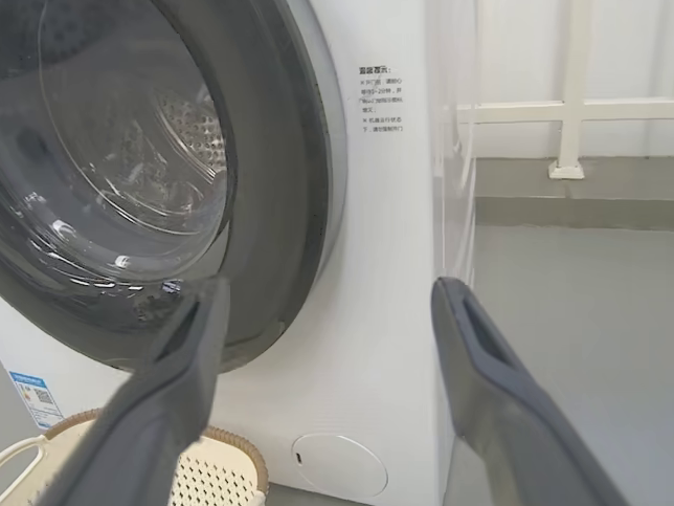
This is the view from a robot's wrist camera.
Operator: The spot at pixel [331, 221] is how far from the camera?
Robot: Looks like 14.0 inches.
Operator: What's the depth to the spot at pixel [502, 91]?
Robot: The depth is 40.3 inches.
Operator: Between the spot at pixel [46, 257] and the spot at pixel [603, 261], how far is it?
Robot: They're about 34.7 inches apart.
